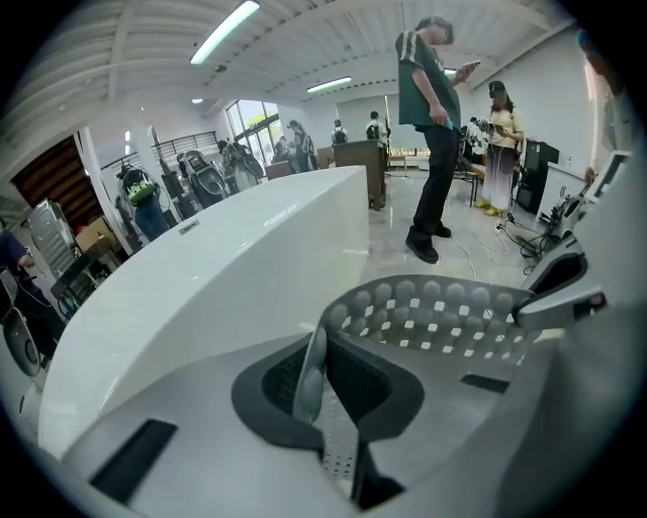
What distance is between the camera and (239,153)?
2205 millimetres

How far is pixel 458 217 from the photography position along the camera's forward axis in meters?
1.265

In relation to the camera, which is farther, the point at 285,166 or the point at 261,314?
the point at 285,166

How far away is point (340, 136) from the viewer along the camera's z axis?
3.710 m

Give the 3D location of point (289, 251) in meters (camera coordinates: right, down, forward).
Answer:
(-0.056, -0.012, 0.256)

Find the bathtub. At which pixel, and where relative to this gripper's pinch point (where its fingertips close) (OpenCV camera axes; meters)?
(201,272), offset (-0.151, -0.037, 0.043)

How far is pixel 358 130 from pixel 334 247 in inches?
225.06

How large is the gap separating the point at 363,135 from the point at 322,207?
18.610 ft

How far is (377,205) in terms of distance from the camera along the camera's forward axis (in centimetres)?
162.2

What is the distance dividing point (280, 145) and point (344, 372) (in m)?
5.132

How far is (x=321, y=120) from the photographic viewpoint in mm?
4059

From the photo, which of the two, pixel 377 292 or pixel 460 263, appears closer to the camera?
pixel 377 292

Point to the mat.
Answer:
(430, 318)

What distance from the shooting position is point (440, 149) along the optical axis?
61.6 cm

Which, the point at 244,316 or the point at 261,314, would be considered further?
the point at 261,314

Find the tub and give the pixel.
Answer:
(443, 123)

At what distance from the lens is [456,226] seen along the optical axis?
1.135m

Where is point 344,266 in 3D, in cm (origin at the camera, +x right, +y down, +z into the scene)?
(7.6, 2.9, 54.5)

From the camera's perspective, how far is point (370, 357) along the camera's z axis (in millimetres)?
68

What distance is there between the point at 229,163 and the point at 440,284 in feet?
10.765
